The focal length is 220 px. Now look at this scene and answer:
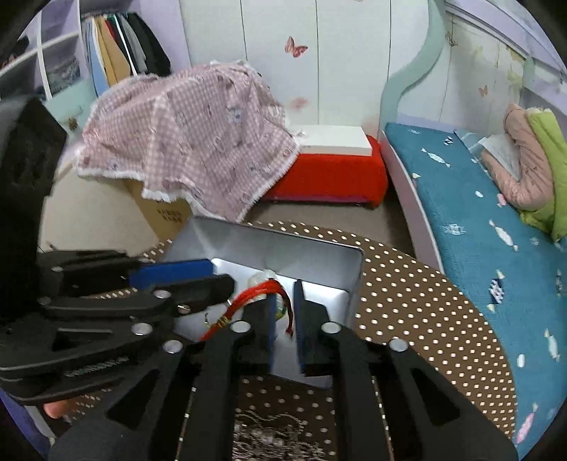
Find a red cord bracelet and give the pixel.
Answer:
(255,294)

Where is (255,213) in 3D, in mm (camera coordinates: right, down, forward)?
(-163, -103, 1280)

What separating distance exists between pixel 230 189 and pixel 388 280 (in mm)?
811

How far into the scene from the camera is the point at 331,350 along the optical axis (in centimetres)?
7.0

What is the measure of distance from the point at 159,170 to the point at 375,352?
0.69m

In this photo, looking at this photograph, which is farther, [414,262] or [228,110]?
[228,110]

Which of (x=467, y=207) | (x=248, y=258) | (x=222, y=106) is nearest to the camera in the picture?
(x=248, y=258)

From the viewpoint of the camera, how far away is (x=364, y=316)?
17.2cm

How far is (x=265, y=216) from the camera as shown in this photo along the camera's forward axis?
1.26 m

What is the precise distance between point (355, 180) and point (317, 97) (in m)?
0.54

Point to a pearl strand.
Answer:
(262,433)

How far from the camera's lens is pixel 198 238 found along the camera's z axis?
18.3 cm

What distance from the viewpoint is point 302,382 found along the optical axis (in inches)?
5.43

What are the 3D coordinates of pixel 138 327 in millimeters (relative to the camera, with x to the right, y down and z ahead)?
(-51, 34, 59)

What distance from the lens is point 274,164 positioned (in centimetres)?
104.3

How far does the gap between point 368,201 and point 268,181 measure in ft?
1.89

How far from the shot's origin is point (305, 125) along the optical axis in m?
1.21

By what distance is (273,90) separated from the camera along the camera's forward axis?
107.8 cm

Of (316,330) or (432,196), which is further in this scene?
(432,196)
